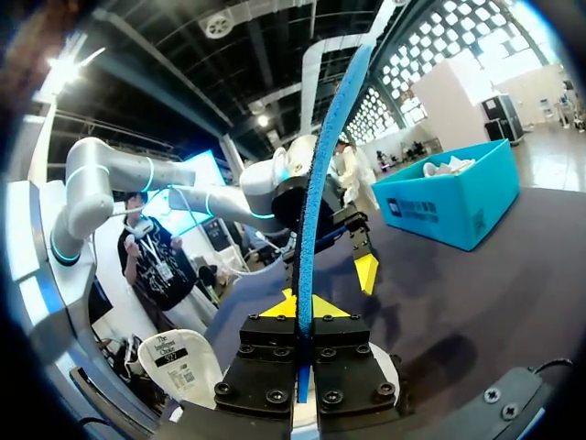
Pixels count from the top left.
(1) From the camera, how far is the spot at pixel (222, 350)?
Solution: Approximately 332 mm.
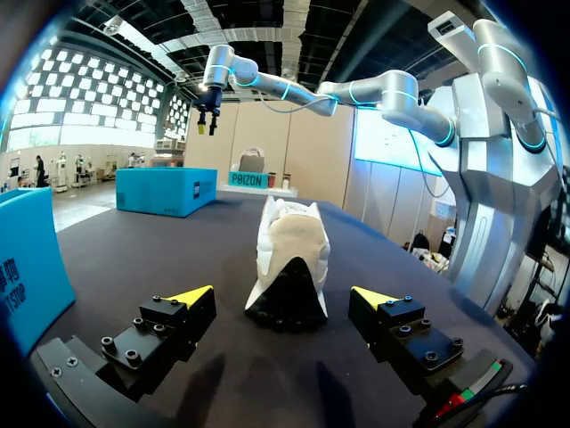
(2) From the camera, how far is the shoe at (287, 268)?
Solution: Approximately 160 mm.
